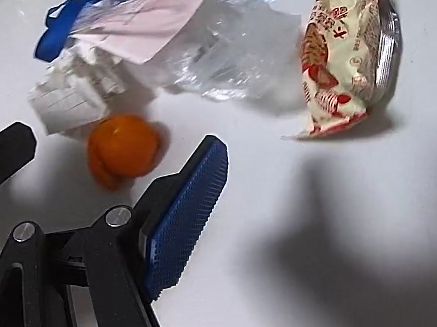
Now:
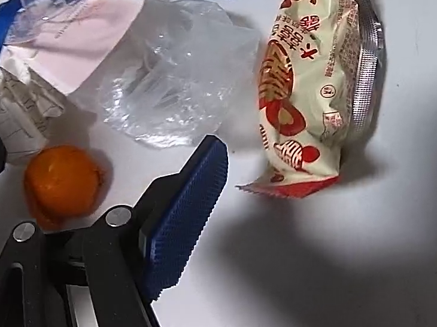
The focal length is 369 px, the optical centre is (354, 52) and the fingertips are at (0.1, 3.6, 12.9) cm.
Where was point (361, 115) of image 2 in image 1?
[382, 82]
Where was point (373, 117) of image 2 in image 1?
[392, 86]
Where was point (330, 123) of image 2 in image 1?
[358, 84]
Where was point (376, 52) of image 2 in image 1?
[394, 36]
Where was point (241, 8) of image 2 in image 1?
[279, 7]
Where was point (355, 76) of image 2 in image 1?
[376, 53]
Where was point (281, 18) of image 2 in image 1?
[317, 8]
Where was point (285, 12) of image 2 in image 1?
[320, 3]
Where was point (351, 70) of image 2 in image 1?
[373, 48]
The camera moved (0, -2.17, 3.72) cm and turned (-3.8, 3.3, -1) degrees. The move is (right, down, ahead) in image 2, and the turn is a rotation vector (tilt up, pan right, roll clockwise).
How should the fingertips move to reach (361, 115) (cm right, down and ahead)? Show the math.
Match in image 1: (382, 82)
Lens distortion: small
Corrected for the turn = (382, 82) rotated by (3.8, -3.3, 1) degrees = (360, 58)
Parallax in y = 58 - 115 = -57 px
Pixels from centre = 58 - 52 = 6 px
Depth = (focal length * move down - pixels from centre * move ahead) / parallax = (369 * (-2.17) - 6 * 3.72) / (-57) = (-800.73 - 22.32) / (-57) = -823.05 / (-57) = 14.4 cm
Right of the camera = (x - centre x) * depth / focal length = (361 - 354) * 14.4 / 369 = 0.3 cm
Down from the camera = (y - centre y) * depth / focal length = (115 - 52) * 14.4 / 369 = 2.5 cm
Offset = (right, down, depth) - fingertips = (0.3, 2.5, 14.4) - (0.1, 3.6, 12.9) = (0.2, -1.1, 1.5) cm
Is that point where the fingertips would close? no
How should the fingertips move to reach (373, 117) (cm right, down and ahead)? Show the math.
Match in image 1: (392, 86)
Lens distortion: small
Corrected for the turn = (392, 86) rotated by (3.8, -3.3, 1) degrees = (370, 62)
Parallax in y = 62 - 117 = -55 px
Pixels from centre = 62 - 52 = 10 px
Depth = (focal length * move down - pixels from centre * move ahead) / parallax = (369 * (-2.17) - 10 * 3.72) / (-55) = (-800.73 - 37.2) / (-55) = -837.93 / (-55) = 15.2 cm
Right of the camera = (x - centre x) * depth / focal length = (373 - 354) * 15.2 / 369 = 0.8 cm
Down from the camera = (y - centre y) * depth / focal length = (117 - 52) * 15.2 / 369 = 2.7 cm
Offset = (right, down, depth) - fingertips = (0.8, 2.7, 15.2) - (0.1, 3.6, 12.9) = (0.7, -0.9, 2.3) cm
Is that point where the fingertips would close? no
